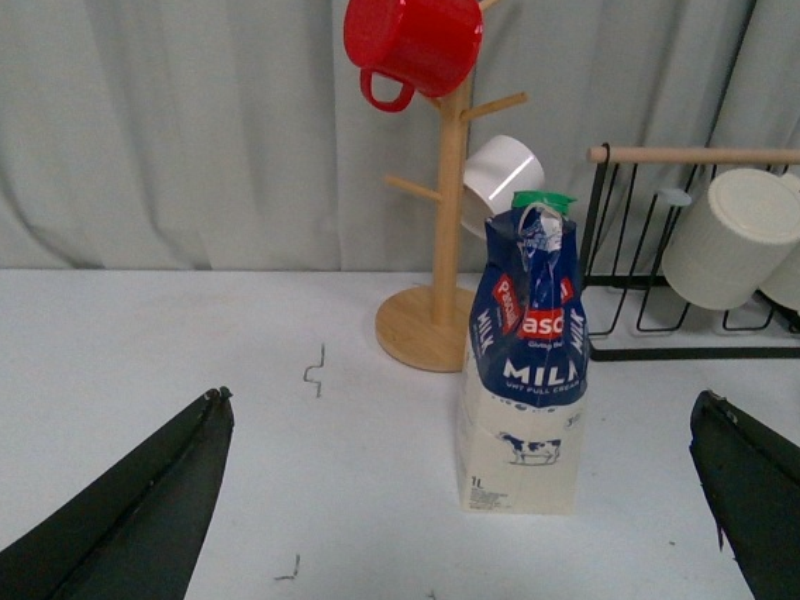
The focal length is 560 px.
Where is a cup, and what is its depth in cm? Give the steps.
Location: (410, 27)
Edges: (344, 21), (470, 67)
Span in the image = sqrt((470 - 344)^2 + (67 - 21)^2) = 134 px
Real span: about 8.9 cm
Depth = focal length * real span / span in the image = 560 * 8.9 / 134 = 37.2 cm
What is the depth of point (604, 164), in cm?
47.3
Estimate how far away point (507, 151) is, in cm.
48.1
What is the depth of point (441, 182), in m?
0.453
